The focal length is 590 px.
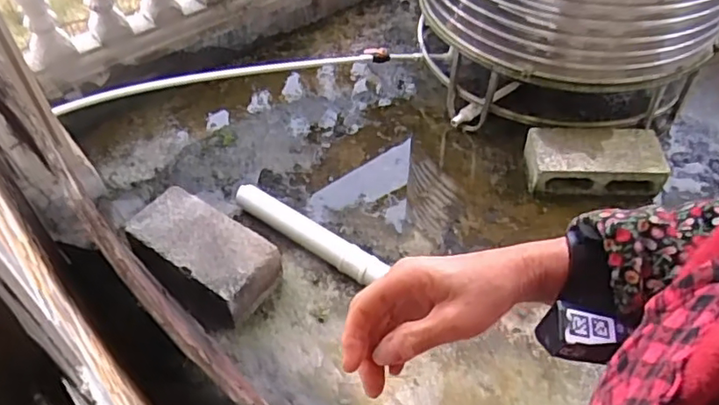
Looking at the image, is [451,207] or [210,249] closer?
[210,249]

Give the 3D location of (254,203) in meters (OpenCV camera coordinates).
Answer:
(-0.309, 0.004, 1.748)

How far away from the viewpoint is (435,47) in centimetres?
227.5

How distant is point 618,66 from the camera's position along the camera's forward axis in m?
1.665

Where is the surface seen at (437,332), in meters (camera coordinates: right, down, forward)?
(0.050, 0.085, 0.385)

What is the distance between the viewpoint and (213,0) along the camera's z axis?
7.008 feet

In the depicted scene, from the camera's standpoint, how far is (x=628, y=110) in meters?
2.134

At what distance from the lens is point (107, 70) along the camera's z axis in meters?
2.004

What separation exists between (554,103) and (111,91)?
148.9cm

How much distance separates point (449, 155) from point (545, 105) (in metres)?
0.433

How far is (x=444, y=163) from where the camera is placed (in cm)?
199.3

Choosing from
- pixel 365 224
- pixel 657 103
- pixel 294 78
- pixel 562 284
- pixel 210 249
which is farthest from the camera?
pixel 294 78

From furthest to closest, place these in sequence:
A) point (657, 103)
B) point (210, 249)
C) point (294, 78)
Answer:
point (294, 78), point (657, 103), point (210, 249)

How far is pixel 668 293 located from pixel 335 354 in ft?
4.304

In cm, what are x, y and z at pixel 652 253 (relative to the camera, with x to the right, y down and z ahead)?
(19.3, 3.4, 39.0)

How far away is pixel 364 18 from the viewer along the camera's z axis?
7.887 ft

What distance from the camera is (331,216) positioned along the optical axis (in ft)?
5.833

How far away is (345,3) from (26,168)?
54.99 inches

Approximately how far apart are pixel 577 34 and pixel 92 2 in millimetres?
1485

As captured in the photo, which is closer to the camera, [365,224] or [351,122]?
[365,224]

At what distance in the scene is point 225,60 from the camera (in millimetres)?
2255

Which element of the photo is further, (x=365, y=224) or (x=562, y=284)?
(x=365, y=224)

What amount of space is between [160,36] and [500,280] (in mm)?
1952
